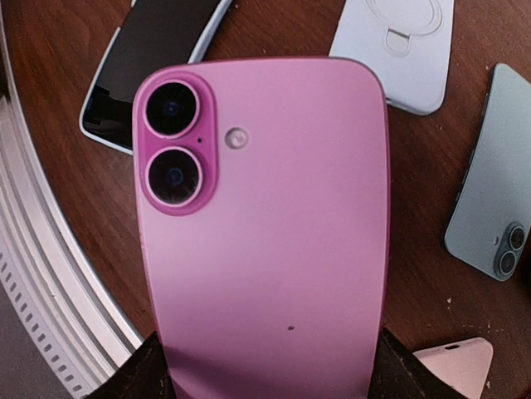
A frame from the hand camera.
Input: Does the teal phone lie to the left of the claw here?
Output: Nope
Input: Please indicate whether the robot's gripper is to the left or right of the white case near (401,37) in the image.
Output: left
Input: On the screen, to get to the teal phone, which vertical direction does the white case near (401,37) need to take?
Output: down
